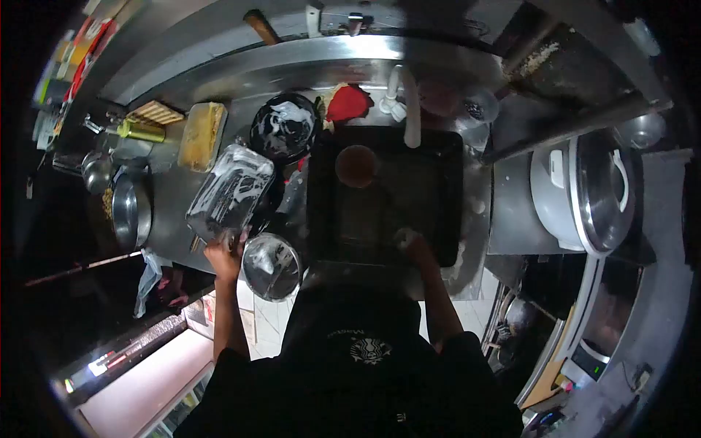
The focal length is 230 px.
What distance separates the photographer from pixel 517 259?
0.913m

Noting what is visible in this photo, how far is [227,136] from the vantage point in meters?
0.665

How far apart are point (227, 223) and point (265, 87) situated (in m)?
0.467

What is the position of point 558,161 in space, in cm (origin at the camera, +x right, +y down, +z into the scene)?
(49.0, -12.8, 37.7)

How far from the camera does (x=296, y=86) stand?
62.9 centimetres

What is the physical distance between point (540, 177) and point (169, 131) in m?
1.364

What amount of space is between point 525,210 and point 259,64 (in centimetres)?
101.2

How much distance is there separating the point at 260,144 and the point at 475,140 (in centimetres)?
63.4

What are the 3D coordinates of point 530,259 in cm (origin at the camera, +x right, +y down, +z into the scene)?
(82.5, 22.0, 83.6)

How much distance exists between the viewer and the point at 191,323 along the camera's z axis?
161.0 cm

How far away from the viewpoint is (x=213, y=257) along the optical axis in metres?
0.403

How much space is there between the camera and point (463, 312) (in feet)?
4.765

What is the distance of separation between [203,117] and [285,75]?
12.93 inches

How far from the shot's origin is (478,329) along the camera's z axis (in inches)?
56.62

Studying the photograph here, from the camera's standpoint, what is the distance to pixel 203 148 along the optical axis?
0.618 metres

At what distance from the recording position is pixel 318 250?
0.991 m

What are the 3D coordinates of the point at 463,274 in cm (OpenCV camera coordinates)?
(32.2, 18.8, 62.1)
